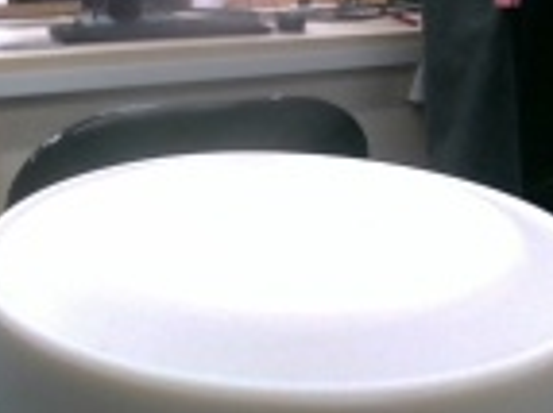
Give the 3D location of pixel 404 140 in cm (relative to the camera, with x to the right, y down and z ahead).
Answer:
(26.3, -13.6, 182.7)

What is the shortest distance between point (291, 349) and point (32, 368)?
19mm

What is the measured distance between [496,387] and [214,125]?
858mm

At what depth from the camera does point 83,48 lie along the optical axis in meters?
1.484

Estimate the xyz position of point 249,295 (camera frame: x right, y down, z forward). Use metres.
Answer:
(-0.002, 0.007, 0.068)

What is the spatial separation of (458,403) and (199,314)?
0.79 inches

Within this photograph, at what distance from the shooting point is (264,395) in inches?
2.20

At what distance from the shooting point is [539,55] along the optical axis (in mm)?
1467

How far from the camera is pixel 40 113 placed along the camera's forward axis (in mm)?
1429

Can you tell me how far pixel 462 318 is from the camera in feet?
0.219

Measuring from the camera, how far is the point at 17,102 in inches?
55.23

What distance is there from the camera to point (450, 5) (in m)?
1.468

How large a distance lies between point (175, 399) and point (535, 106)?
1.516 meters

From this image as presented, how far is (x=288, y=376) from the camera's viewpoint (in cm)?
5.7

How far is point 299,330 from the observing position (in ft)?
0.208

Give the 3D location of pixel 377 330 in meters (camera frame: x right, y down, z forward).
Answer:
(0.007, 0.009, 0.064)
